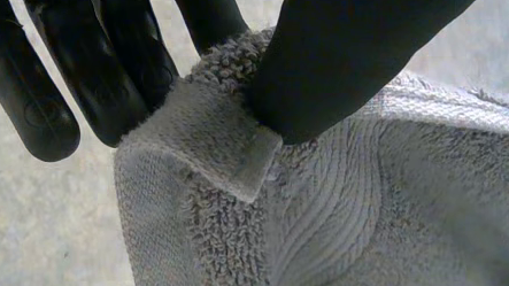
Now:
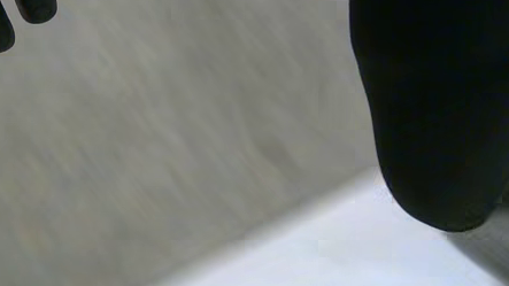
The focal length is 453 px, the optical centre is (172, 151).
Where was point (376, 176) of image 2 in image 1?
hidden
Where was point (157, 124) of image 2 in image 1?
[102, 159]
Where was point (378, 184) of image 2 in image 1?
hidden
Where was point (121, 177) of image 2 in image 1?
[68, 204]
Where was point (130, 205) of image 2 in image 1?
[75, 228]
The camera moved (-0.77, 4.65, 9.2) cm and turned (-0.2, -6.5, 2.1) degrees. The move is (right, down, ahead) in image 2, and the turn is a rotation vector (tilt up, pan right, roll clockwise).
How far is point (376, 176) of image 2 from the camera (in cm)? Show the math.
In image 1: hidden, so can't triangulate
Estimated depth ≈ 66.6 cm
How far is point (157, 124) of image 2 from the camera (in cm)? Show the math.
In image 1: (102, 159)
Lens distortion: small
Without the rotation = (102, 159) rotated by (0.2, 6.5, -2.1) degrees = (154, 159)
Parallax in y = 159 − 124 = 35 px
Pixels from centre = 159 − 151 = 8 px
Depth = (focal length × move down − pixels from centre × move ahead) ÷ parallax = (453 × 4.65 − 8 × 9.2) ÷ 35 = (2106.45 − 73.6) ÷ 35 = 2032.85 ÷ 35 = 58.1 cm
